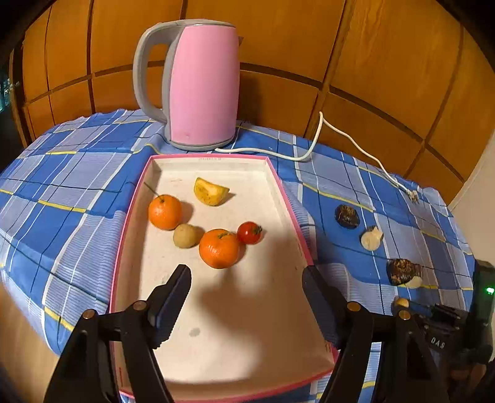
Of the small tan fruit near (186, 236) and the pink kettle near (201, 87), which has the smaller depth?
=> The small tan fruit
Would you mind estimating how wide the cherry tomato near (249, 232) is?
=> About 1.1 inches
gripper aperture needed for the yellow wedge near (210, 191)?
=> About 1.1 inches
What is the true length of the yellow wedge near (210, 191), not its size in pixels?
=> About 1.8 inches
